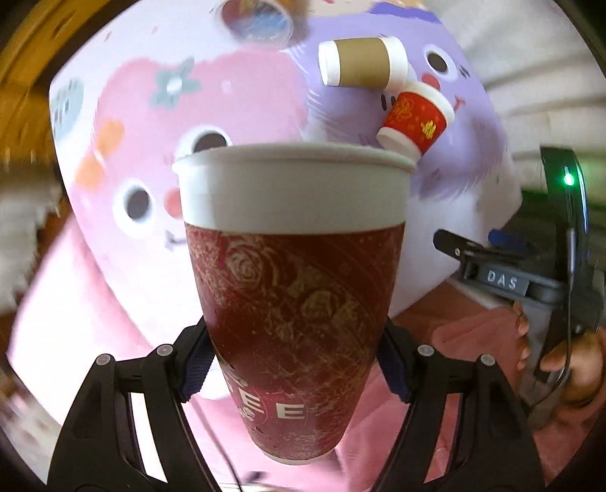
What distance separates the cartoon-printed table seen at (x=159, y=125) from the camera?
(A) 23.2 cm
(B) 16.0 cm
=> (A) 23.2 cm
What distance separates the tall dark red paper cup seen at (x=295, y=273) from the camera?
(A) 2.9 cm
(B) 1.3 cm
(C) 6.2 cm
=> (C) 6.2 cm
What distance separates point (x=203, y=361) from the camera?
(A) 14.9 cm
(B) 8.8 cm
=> (B) 8.8 cm
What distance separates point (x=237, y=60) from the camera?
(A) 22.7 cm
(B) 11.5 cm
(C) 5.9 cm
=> (A) 22.7 cm
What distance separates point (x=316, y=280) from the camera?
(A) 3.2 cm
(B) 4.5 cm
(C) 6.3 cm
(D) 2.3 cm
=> (C) 6.3 cm
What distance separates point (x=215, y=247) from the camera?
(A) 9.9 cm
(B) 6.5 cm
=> (B) 6.5 cm
